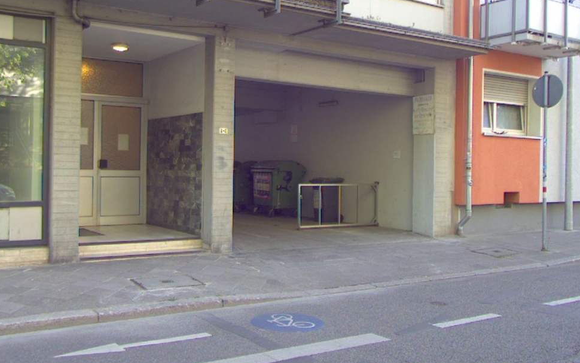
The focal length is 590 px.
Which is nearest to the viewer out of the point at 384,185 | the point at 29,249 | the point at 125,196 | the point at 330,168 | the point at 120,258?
the point at 29,249

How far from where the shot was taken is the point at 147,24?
28.5 ft

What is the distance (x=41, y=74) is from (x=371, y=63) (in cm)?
686

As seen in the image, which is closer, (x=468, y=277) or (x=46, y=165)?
(x=46, y=165)

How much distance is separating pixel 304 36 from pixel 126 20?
331 cm

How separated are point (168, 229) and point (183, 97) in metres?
2.20

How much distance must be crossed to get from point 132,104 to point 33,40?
11.9ft

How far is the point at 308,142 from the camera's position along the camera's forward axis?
1589cm

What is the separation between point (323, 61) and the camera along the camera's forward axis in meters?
11.5

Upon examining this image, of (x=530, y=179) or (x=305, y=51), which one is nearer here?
(x=305, y=51)

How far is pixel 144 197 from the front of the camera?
1129 centimetres

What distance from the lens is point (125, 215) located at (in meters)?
11.1

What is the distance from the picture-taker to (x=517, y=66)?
14.0 m

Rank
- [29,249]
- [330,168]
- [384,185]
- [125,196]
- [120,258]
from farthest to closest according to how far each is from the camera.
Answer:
[330,168] → [384,185] → [125,196] → [120,258] → [29,249]

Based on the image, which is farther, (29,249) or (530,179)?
(530,179)

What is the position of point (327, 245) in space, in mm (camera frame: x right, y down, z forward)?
(625, 1061, 10387)

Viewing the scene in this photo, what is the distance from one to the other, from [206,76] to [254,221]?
14.5ft

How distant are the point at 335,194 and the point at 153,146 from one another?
4384 millimetres

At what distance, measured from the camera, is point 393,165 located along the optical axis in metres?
13.6

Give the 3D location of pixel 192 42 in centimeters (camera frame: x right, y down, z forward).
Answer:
(-162, -222, 963)

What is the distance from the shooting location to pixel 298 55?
11.1 metres

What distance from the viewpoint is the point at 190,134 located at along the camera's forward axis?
968cm

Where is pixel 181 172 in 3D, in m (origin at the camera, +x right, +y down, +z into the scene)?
(-1.86, -0.15, 9.89)
